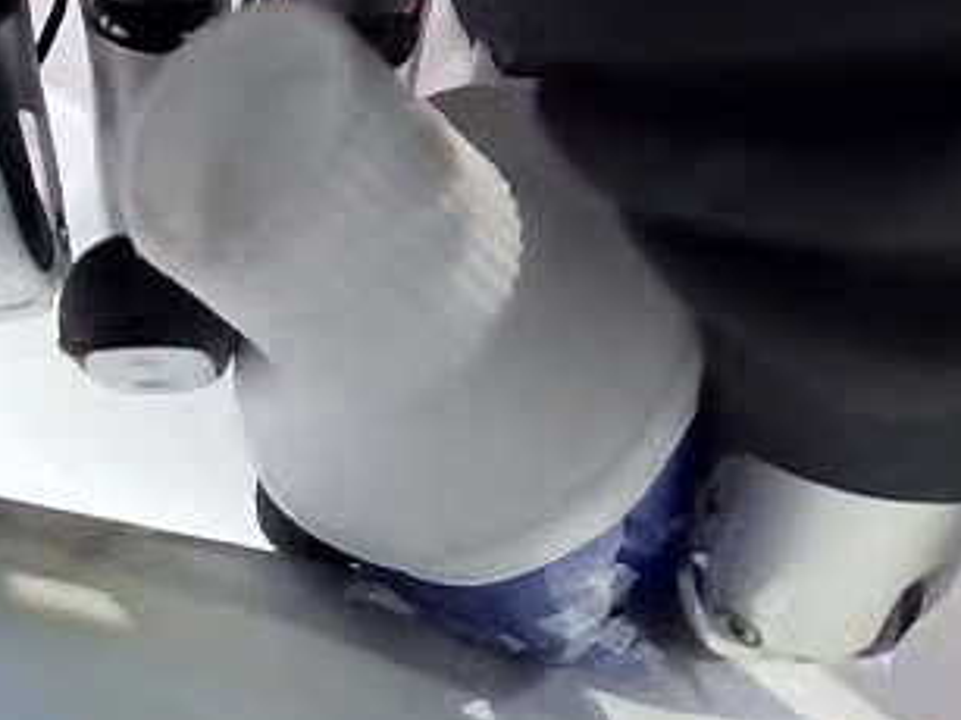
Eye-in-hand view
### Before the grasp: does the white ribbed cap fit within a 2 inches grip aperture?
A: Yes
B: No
A

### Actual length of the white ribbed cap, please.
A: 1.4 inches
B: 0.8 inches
A

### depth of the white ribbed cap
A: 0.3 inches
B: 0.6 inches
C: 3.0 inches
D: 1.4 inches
C

